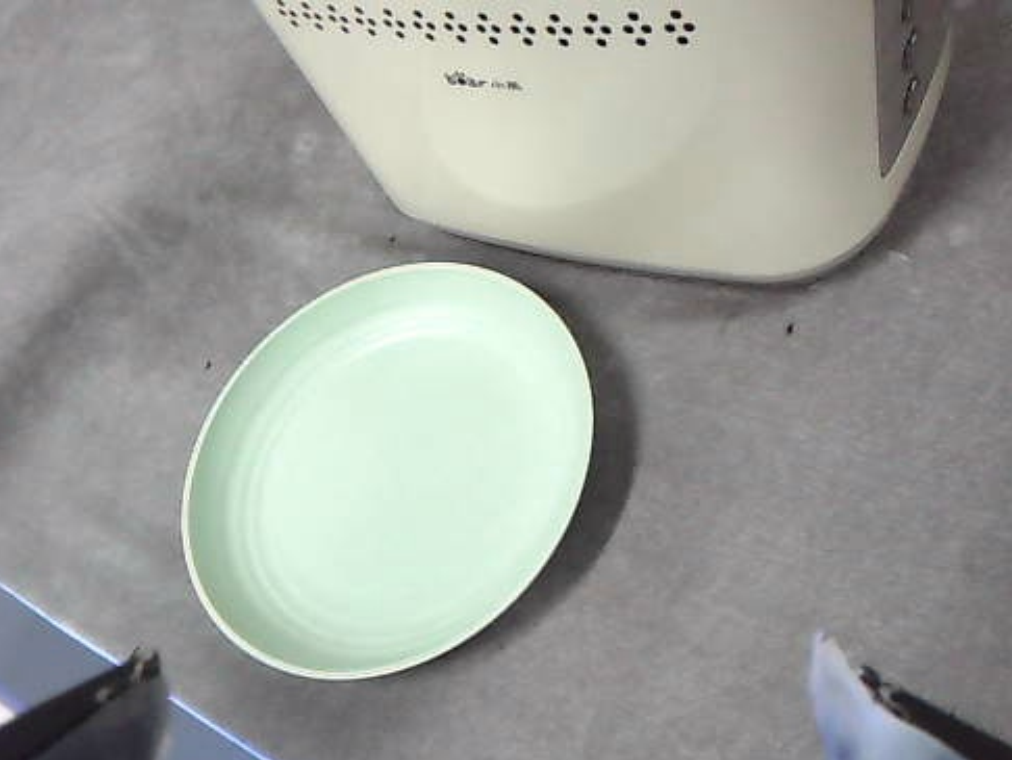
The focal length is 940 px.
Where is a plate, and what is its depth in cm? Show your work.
Pixel: (390, 469)
Opposite edges: (226, 633), (551, 308)
Size in the image = sqrt((551 - 226)**2 + (633 - 308)**2) = 460 px
Real size ~ 20.0 cm
Distance = focal length * real size / size in the image = 940 * 20.0 / 460 = 40.9 cm
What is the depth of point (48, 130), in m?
0.662
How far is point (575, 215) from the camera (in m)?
0.390
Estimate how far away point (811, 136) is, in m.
0.315
